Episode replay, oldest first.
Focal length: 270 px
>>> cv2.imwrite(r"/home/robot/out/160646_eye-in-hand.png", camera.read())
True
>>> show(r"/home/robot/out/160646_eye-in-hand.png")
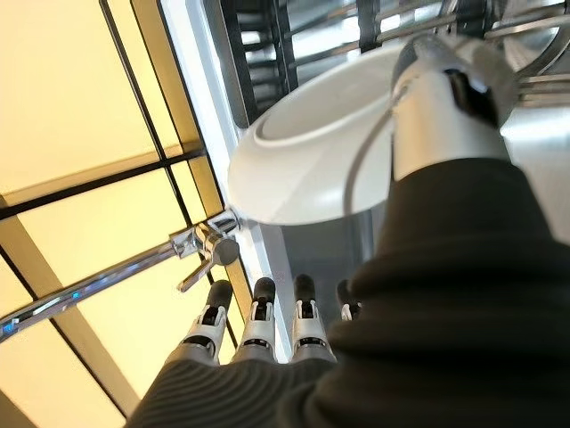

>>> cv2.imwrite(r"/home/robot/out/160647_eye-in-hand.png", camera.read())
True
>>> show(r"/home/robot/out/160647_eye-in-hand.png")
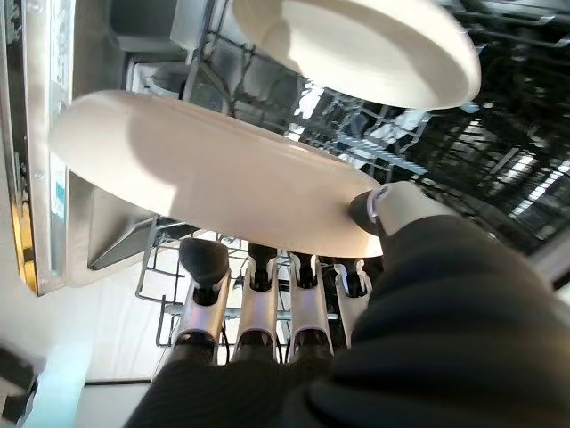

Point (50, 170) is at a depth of 11.6 inches.
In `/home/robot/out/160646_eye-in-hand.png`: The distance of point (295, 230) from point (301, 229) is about 0.4 inches.
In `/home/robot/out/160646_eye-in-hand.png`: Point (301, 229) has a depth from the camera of 18.2 inches.
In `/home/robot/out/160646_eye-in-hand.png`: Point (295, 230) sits 18.1 inches from the camera.
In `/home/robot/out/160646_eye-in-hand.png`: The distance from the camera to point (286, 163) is 6.1 inches.
